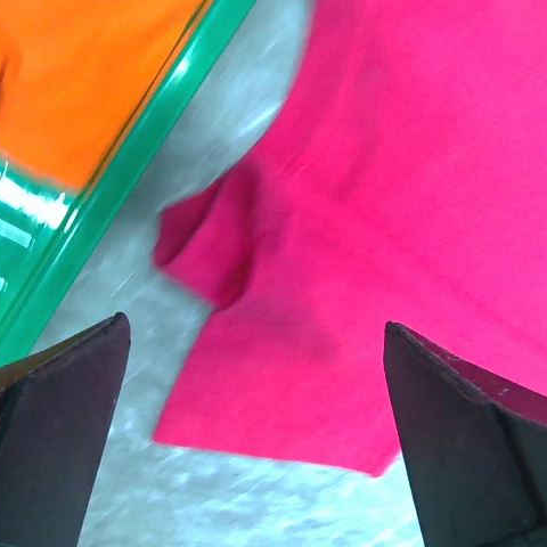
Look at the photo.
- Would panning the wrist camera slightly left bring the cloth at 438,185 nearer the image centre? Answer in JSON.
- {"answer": "no"}
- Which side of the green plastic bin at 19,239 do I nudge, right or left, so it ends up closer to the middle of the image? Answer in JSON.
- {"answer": "left"}
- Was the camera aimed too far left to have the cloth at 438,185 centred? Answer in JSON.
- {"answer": "yes"}
